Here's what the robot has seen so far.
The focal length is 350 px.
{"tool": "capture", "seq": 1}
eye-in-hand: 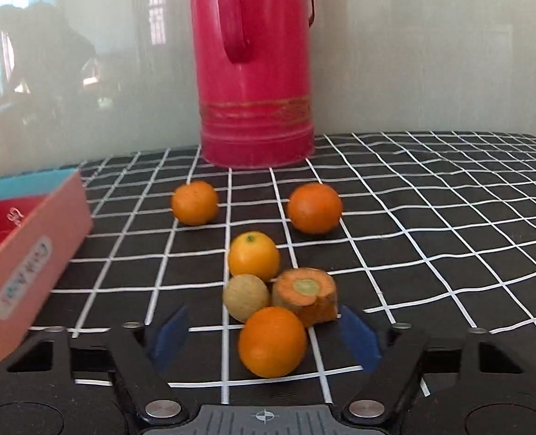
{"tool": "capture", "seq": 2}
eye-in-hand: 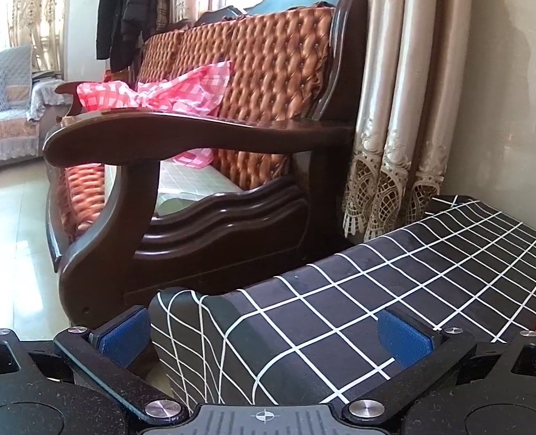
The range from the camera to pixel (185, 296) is 30.4 cm.
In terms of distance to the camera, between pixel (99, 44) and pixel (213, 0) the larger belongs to pixel (99, 44).
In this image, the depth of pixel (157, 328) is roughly 35.0 cm.
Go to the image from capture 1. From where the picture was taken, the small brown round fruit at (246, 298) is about 17.4 cm away.
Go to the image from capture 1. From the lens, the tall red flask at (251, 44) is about 33.3 cm away.
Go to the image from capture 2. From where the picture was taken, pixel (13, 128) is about 174.0 cm away.
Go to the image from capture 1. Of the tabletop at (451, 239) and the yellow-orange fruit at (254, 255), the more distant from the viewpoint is the tabletop.
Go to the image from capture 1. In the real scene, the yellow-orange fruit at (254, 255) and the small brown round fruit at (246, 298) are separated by 3.2 cm, point to point.
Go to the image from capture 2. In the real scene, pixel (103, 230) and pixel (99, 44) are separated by 178.2 cm, point to point.
